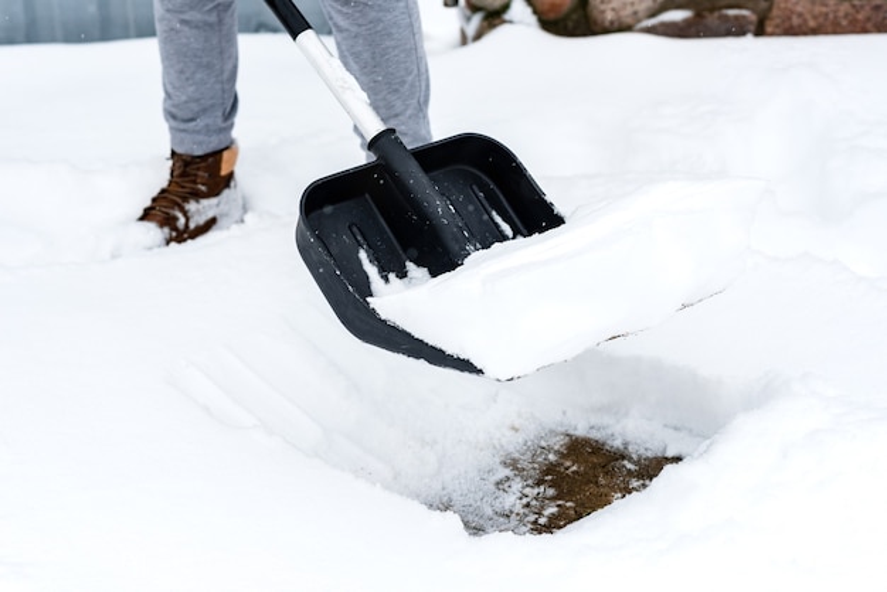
1. I'd like to know the width of the black shovel blade at pixel (407, 234).
(A) 0.1 meters (B) 0.3 meters
B
2. What's nearer the camera in this picture, the rock at pixel (704, 24) or the black shovel blade at pixel (407, 234)?
(A) the black shovel blade (B) the rock
A
3. How long is the packed snow block at pixel (583, 278) from one end to the other?
(A) 0.4 meters (B) 0.2 meters (C) 0.3 meters
A
4. Could you estimate how far the packed snow block at pixel (583, 278) is from the camera?
(A) 4.3 meters (B) 1.6 meters (C) 2.6 meters (D) 1.0 meters
B
